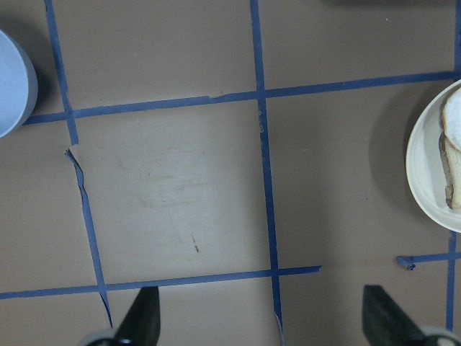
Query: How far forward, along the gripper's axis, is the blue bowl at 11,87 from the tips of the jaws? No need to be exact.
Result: 0.27 m.
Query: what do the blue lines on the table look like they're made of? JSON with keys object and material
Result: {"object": "blue grid lines on the table", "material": "adhesive tape"}
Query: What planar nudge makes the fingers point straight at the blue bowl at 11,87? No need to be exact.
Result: Left by 0.29 m and up by 0.14 m.
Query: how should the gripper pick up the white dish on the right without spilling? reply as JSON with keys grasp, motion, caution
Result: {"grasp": "pinch the rim at a clear spot away from the contents", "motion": "lift slowly and keep it level", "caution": "the items on it are loose and could slide off if tilted"}
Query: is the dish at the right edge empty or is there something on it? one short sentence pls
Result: It has something on it, including a piece that looks like sliced bread.
